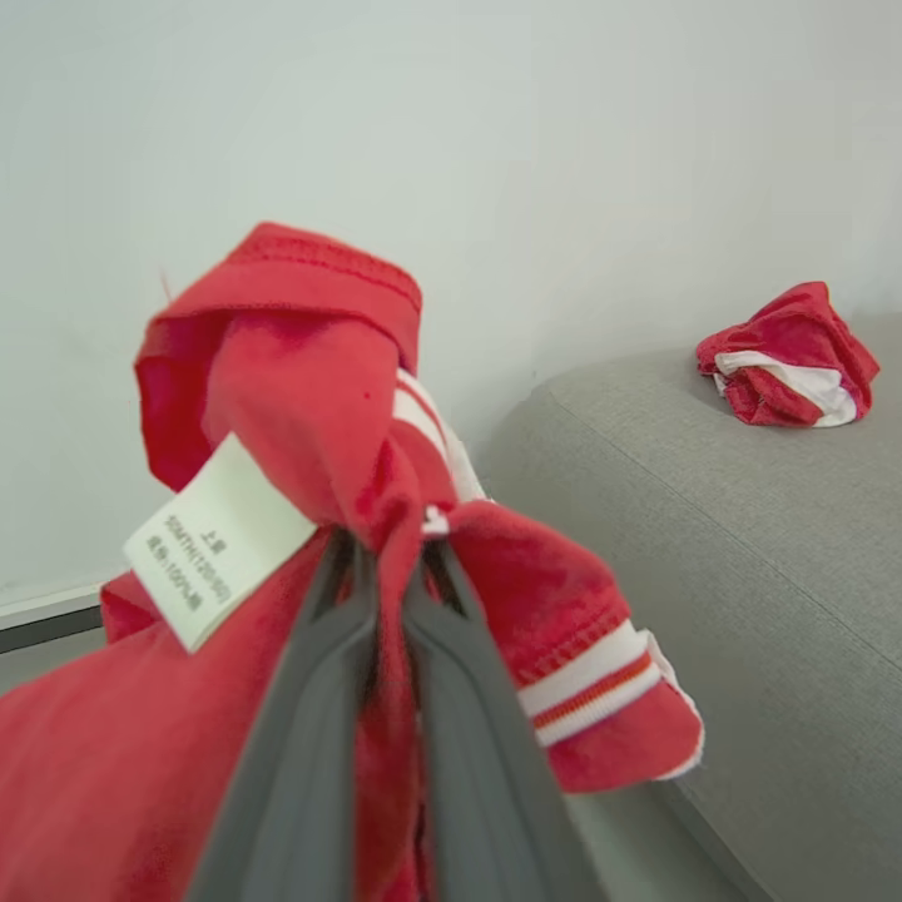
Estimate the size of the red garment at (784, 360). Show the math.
True span ≈ 11.2 cm
Edge pixels: (757, 314), (823, 426)
Span in pixels = √((823 − 757)² + (426 − 314)²) = 130 px
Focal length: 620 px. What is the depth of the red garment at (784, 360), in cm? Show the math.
Depth = focal length × true span ÷ span in pixels = 620 × 11.2 ÷ 130 = 53.4 cm
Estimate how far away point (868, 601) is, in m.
0.411
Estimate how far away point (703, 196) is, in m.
0.777
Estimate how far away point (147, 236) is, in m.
0.524
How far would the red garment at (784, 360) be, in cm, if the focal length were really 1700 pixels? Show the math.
Depth = focal length × true span ÷ span in pixels = 1700 × 11.2 ÷ 130 = 146.5 cm
